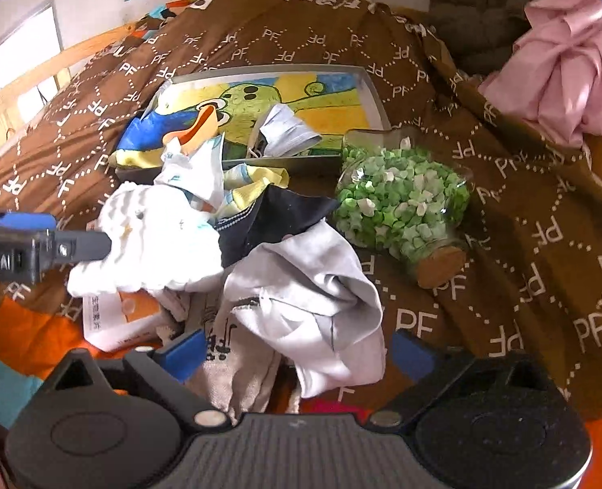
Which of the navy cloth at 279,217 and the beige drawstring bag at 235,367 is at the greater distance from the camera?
the navy cloth
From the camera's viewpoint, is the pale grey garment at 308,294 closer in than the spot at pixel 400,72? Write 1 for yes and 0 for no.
1
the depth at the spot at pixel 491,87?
35.7 cm
